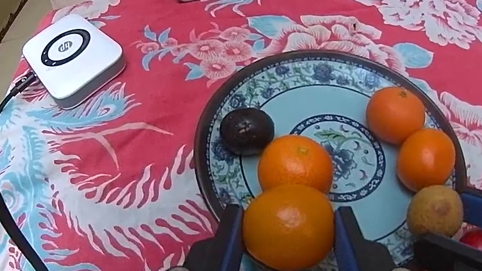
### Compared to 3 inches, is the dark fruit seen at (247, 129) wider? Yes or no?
No.

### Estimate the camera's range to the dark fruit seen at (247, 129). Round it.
It's 6 inches away.

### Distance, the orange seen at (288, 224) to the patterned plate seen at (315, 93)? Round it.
About 4 inches.

